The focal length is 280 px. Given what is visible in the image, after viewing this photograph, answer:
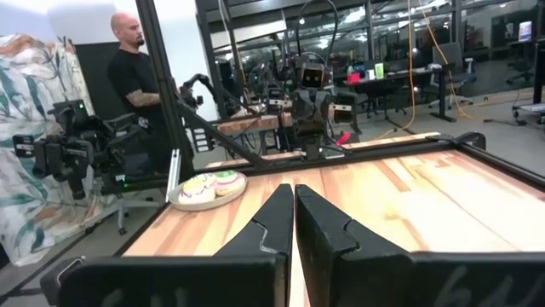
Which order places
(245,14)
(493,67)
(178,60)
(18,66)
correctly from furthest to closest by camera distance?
(493,67), (245,14), (178,60), (18,66)

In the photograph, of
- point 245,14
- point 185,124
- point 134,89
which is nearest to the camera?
point 185,124

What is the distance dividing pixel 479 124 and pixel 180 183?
3919 mm

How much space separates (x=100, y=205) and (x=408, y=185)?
3063mm

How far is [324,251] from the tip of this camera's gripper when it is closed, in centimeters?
3.8

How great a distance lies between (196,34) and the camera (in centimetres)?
321.0

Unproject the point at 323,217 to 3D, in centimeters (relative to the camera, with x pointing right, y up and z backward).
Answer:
(1.5, -1.8, -7.8)

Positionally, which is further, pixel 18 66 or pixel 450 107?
pixel 450 107

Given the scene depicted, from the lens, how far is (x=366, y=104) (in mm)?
4723

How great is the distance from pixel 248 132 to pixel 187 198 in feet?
4.067

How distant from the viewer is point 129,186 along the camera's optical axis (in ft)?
2.740

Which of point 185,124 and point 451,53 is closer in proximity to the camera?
point 185,124

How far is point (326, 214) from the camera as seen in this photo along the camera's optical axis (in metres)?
0.079

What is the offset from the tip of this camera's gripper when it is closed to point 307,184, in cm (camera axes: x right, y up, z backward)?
(7.7, -5.5, -54.5)

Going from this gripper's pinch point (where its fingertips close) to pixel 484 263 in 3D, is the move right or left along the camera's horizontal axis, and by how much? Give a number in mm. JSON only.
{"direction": "right", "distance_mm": 18}

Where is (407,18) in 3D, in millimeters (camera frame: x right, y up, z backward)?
(2175, 2145, -4357)

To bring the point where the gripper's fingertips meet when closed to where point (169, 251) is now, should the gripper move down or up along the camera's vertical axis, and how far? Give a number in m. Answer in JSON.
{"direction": "down", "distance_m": 0.151}

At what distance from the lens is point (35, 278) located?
204.4cm

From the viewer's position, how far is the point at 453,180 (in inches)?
21.53

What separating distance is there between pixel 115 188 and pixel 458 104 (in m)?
4.969

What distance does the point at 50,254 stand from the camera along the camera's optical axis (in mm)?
2348

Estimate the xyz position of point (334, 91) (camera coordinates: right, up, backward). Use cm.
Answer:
(13.5, 13.1, -58.9)

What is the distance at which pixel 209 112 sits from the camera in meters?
2.121

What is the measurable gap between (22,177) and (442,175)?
3082mm

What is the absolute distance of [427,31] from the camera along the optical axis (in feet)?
14.352

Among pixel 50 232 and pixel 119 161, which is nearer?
pixel 119 161

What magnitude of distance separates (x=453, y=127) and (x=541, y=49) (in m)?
1.129
